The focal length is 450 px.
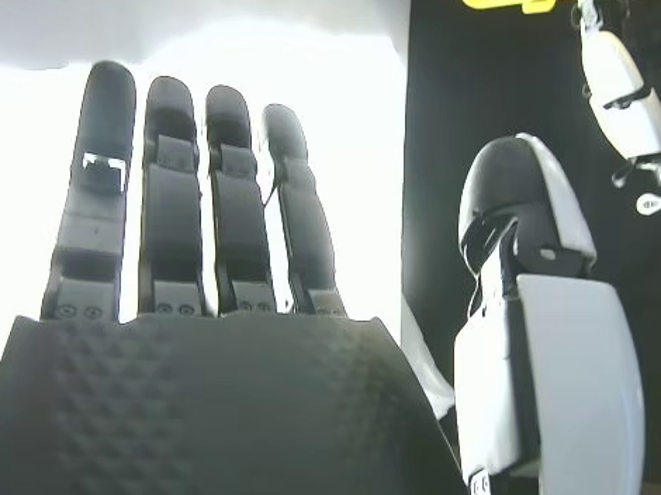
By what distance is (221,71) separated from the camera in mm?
442

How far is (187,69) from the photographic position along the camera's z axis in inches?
16.56

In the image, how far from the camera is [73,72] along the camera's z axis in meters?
0.357

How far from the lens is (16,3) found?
318 millimetres
